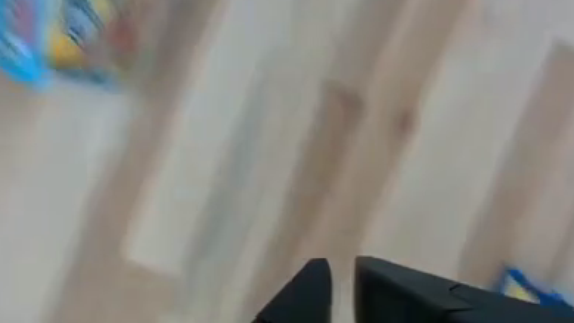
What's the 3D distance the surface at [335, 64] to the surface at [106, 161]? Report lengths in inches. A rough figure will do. 7 in
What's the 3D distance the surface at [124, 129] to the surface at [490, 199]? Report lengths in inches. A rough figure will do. 12 in
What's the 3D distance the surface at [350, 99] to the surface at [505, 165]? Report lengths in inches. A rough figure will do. 6 in
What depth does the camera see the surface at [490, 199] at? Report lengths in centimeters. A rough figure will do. 40 cm
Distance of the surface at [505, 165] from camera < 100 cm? yes
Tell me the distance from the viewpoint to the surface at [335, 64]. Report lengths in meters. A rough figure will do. 0.37 m
